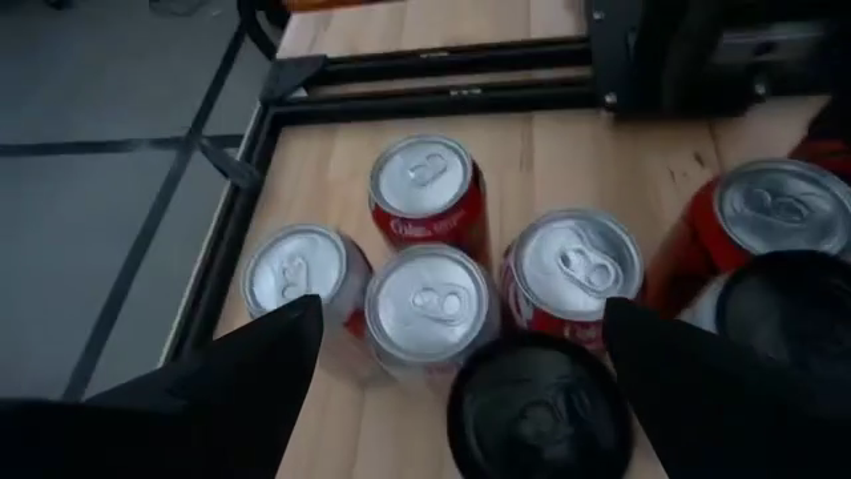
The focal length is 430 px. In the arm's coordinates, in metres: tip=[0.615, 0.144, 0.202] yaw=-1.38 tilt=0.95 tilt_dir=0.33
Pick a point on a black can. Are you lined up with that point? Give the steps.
Black can: pixel (539, 409)
Spot straight below the gripper: (482, 361)
Offset right in the image ≈ 0.015 m
Offset up in the image ≈ -0.015 m
Image right, in the arm's axes = (cos(yaw), sin(yaw)) = (cos(-1.38), sin(-1.38)) = (0.190, -0.982)
Image up, in the arm's axes = (-sin(yaw), cos(yaw)) = (0.982, 0.190)
Move = offset right × image right + offset up × image up = 0.015 × (0.190, -0.982) + (-0.015) × (0.982, 0.190) = (-0.012, -0.018) m
Goal = tip + move = (0.615, 0.144) + (-0.012, -0.018) = (0.603, 0.126) m
Distance to move = √((-0.012)² + (-0.018)²) = 0.022 m
Lined up (within 0.02 m)? 0.022 ≥ 0.02, so no
